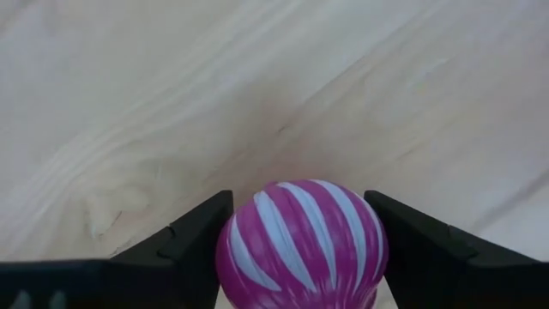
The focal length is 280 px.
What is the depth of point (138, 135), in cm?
11.4
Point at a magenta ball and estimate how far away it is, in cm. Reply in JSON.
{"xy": [302, 256], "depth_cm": 6.8}
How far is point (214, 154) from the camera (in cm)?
11.7
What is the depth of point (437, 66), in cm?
11.8
